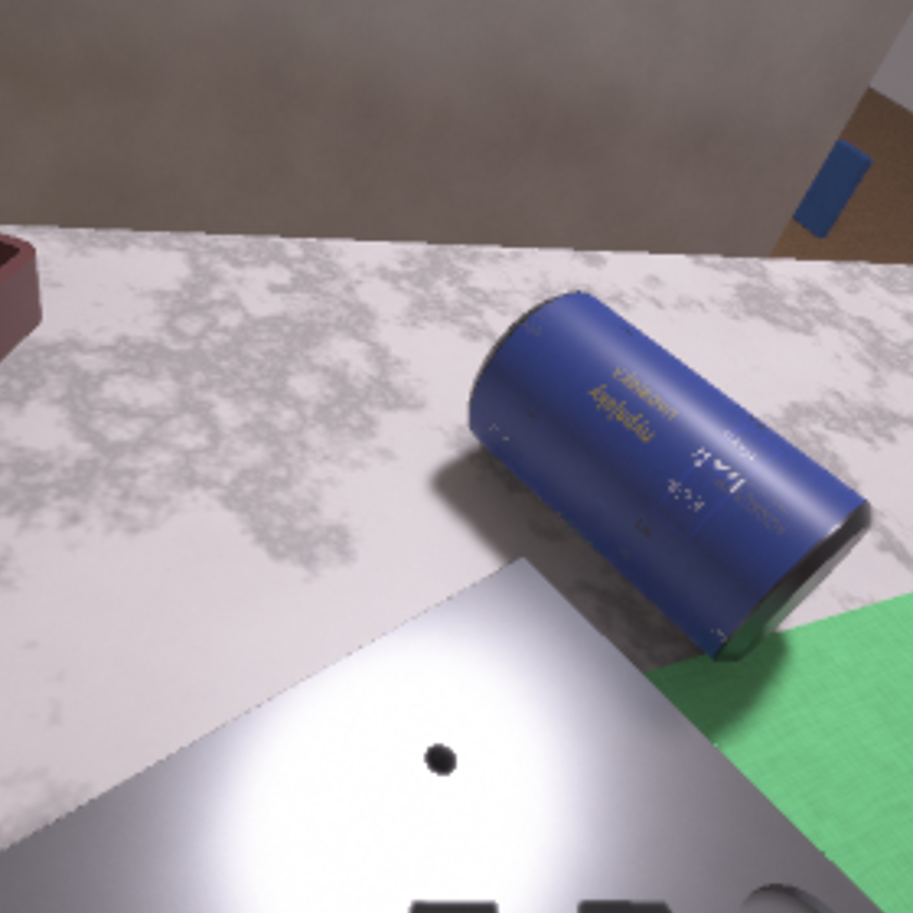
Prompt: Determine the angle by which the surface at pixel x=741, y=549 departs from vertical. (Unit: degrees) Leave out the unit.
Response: 34

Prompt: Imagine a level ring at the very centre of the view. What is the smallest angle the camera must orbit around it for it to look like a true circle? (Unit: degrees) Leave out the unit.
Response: 50

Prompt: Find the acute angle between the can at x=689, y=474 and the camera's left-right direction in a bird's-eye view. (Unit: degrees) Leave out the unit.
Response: 48

